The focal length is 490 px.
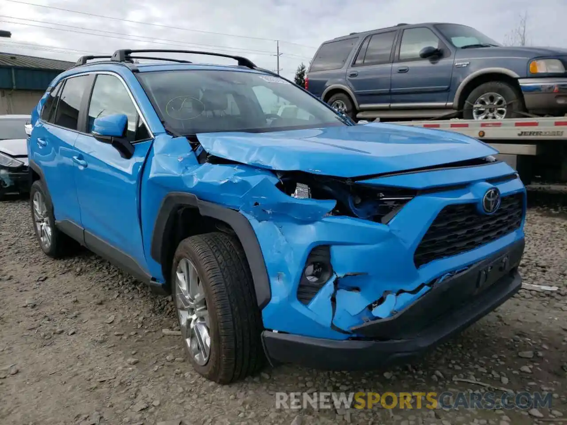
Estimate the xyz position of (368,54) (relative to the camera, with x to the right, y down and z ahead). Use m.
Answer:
(1.32, -2.46, 7.56)

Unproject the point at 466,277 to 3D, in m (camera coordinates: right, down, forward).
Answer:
(0.82, 0.29, 2.17)

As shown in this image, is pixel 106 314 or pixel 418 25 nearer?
pixel 106 314

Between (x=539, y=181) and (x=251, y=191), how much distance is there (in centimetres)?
527

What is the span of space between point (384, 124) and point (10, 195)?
7716 mm

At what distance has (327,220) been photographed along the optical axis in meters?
1.98

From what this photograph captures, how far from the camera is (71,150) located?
3.75 meters

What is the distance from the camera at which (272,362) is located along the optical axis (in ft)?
7.29

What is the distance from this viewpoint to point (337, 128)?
3178 millimetres

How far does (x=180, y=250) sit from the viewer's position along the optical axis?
102 inches

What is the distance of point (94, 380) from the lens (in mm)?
2652

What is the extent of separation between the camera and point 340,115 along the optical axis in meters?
3.80

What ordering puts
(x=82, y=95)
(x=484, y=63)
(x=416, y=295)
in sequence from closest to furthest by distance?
(x=416, y=295) → (x=82, y=95) → (x=484, y=63)

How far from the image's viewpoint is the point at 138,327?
3.29 meters

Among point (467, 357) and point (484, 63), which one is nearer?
point (467, 357)

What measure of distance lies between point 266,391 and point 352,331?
2.51ft

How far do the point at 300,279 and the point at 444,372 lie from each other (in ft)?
3.84

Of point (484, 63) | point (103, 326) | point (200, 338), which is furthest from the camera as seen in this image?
point (484, 63)

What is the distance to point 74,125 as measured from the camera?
393 cm

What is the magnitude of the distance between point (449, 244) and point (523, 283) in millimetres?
2081

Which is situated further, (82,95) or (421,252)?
(82,95)

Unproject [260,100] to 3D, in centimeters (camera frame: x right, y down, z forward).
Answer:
(-16, -80, 347)

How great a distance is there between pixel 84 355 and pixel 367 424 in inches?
68.6
